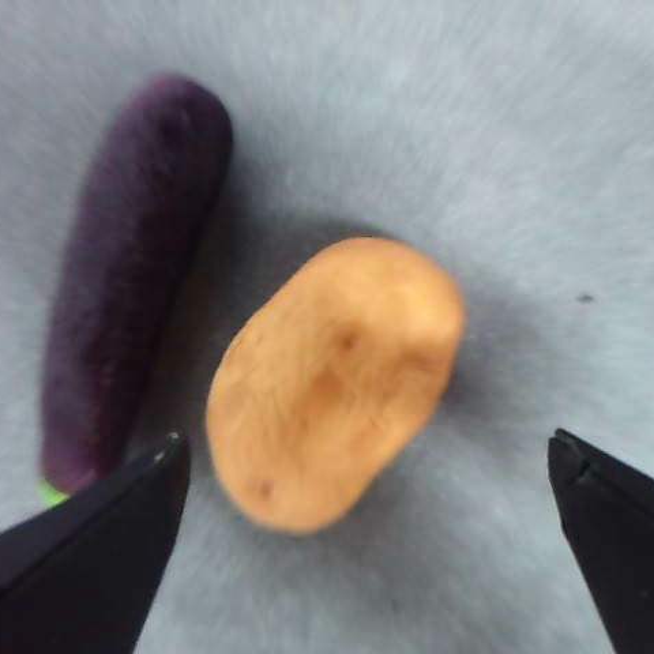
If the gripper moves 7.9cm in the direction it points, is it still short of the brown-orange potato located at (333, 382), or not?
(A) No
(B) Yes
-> A
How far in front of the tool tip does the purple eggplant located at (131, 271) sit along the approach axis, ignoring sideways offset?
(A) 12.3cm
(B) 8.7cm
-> B
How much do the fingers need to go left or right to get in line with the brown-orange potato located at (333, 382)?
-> 1.0cm left
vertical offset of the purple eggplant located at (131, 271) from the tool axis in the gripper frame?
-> 1.6cm up
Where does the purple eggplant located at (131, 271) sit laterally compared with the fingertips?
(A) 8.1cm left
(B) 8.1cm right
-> A
